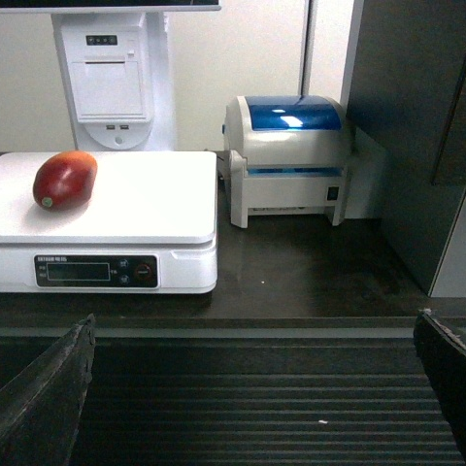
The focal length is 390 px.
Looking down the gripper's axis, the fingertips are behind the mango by 31.5 cm.
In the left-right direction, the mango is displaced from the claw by 17.4 cm to the left.
